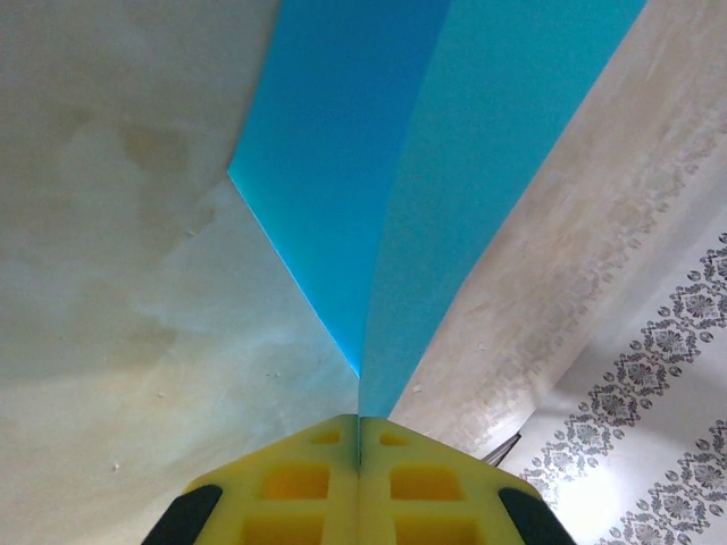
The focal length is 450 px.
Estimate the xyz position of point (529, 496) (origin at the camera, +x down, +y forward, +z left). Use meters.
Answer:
(0.030, 0.061, -0.024)

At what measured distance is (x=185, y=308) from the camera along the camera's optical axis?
8.5cm

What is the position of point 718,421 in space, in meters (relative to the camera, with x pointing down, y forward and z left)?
(0.186, 0.565, -0.463)

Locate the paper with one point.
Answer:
(454, 149)

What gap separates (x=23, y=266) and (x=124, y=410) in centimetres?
4.1

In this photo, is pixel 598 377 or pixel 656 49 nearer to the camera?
pixel 656 49

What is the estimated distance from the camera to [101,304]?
0.07 meters

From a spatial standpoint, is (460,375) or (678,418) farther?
(678,418)

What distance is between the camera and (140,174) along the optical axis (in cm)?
6.4

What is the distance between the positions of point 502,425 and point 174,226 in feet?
1.60

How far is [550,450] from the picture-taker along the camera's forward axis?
68.5cm

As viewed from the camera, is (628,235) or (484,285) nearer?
(484,285)

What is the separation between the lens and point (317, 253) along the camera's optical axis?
0.08 m

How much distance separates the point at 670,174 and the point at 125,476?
36.7cm

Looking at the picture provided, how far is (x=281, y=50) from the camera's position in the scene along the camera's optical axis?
0.218ft

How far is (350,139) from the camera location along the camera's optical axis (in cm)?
7.3

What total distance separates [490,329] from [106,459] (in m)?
0.19

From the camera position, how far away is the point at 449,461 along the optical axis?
7.1 centimetres
